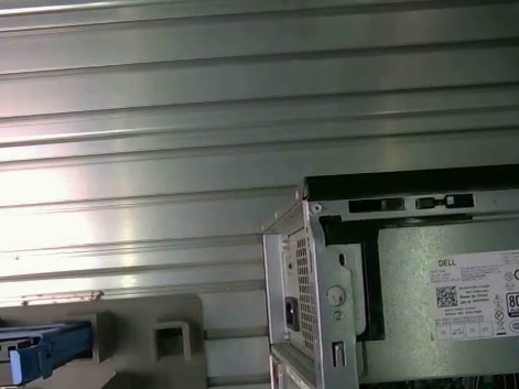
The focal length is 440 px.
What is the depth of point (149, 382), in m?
0.366
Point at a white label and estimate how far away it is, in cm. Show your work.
Location: (498, 293)
Edge pixels: (491, 253), (497, 335)
Span in pixels = √((497 − 491)² + (335 − 253)²) = 82 px
True span ≈ 4.1 cm
Depth = focal length × true span / span in pixels = 440 × 4.1 / 82 = 22.0 cm
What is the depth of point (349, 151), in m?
0.380
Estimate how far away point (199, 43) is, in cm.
38.5
